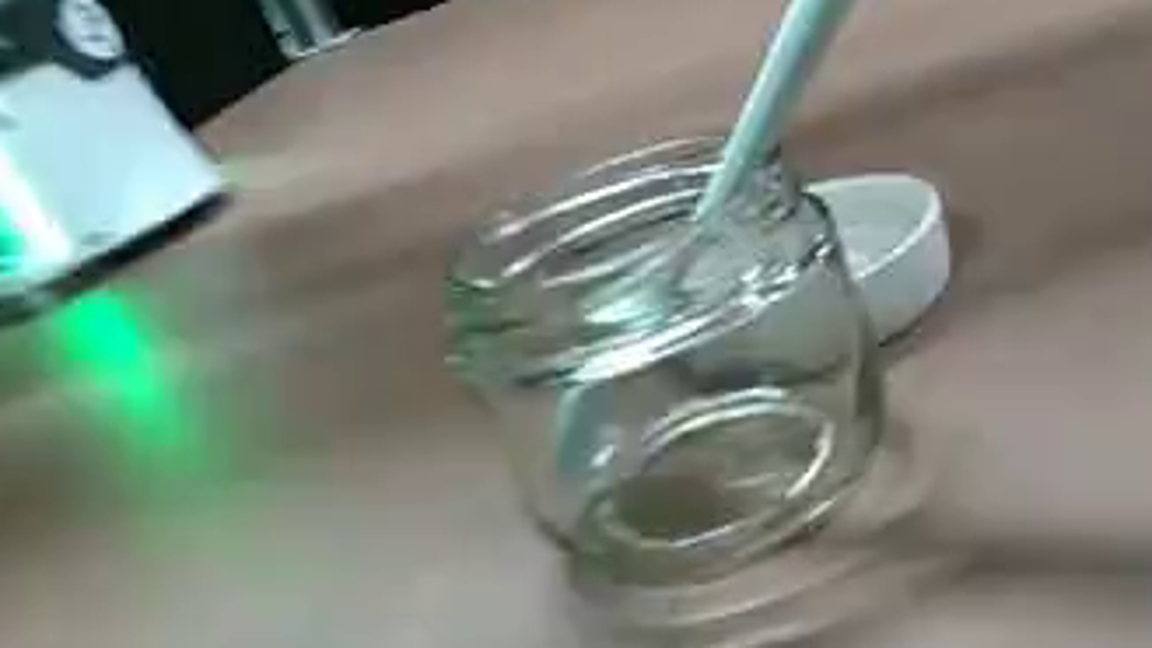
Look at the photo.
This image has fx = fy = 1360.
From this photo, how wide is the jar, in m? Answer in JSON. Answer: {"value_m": 0.079}
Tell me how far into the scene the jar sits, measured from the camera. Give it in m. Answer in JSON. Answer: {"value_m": 0.265}
